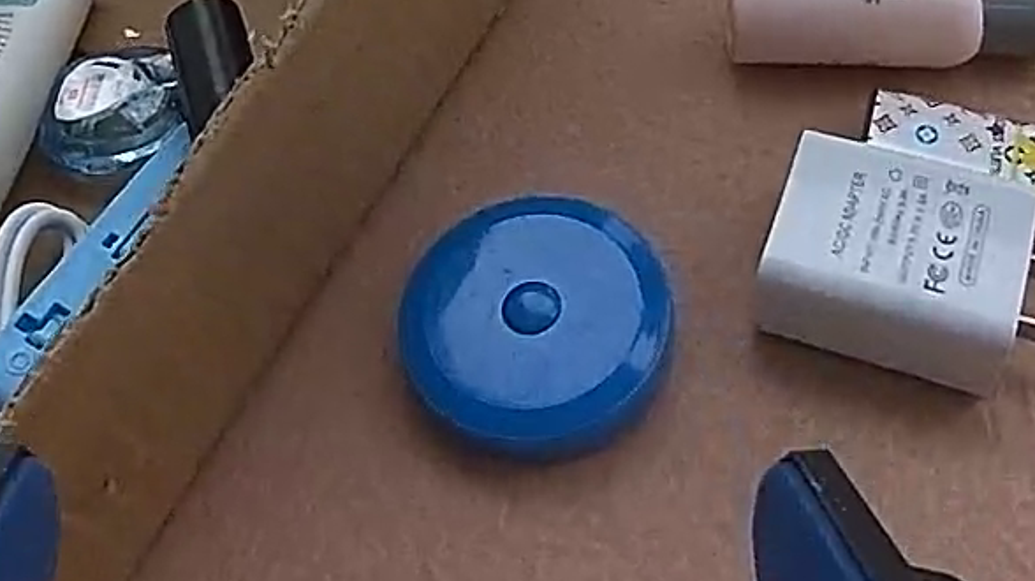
Should someone behind the camera, looking the same way, grab the white charger with their right or left hand to avoid reaching across their body?
1) right 2) left
1
In which direction, leftward or rightward from the camera, would a sideways sweep of the white charger bring it into contact with the blue round disc?
1) leftward 2) rightward
1
If the left and right halves of the photo were swapped, would the pink bottle at pixel 792,16 end up in the right half?
1) yes 2) no
2
Slicing the image top to bottom at a point between the blue round disc and the pink bottle at pixel 792,16, would the pink bottle at pixel 792,16 be in the right or left half?
1) left 2) right
2
If the image were displayed upside down on a monitor, which of the white charger or the pink bottle at pixel 792,16 would a viewer see further up the screen?
1) the white charger 2) the pink bottle
1
